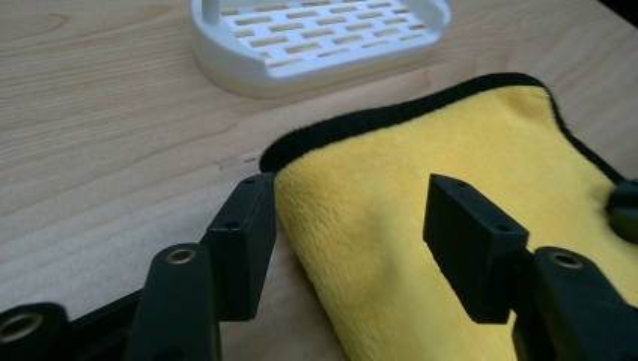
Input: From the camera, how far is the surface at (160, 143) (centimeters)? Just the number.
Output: 14.0
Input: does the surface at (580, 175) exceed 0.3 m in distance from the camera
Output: no
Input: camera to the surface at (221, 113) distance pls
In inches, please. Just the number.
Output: 6.2
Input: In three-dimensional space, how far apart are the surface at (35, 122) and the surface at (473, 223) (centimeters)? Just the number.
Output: 16.4
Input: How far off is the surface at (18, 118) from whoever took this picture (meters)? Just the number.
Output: 0.131
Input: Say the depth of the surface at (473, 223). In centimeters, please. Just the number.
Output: 7.5
